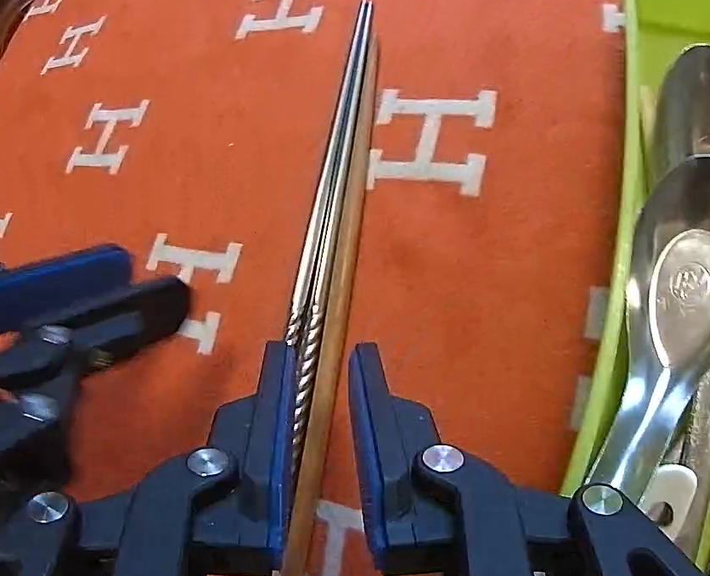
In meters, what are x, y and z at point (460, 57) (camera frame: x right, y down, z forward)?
(0.044, -0.091, 0.192)

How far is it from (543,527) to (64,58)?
1.229 feet

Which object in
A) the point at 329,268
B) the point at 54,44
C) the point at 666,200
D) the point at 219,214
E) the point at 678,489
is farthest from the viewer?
the point at 54,44

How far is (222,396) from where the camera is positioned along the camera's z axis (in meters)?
0.186

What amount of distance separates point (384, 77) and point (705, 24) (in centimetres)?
13.8

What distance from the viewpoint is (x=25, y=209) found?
25.9 cm

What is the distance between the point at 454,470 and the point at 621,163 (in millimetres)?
132

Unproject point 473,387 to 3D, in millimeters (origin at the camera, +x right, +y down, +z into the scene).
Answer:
(37, 32, 160)

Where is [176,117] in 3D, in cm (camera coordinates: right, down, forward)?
(-8.7, -8.3, 23.4)

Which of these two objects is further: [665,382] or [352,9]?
[352,9]

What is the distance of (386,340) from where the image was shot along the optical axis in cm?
17.3

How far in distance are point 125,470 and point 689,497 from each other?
0.197 meters

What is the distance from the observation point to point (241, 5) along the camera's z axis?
0.243 m

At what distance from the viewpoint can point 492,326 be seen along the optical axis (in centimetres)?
16.3

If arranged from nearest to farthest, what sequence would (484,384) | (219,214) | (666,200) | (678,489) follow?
(678,489) → (666,200) → (484,384) → (219,214)

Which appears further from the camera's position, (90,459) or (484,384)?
(90,459)

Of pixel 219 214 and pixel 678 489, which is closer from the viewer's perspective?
pixel 678 489

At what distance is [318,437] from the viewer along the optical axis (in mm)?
169

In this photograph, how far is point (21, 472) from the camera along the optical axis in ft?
0.241

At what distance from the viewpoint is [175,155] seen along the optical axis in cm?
22.7

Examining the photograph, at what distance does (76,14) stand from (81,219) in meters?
0.193

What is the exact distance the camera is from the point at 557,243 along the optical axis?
16.2 cm

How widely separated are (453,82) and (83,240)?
7.45 inches
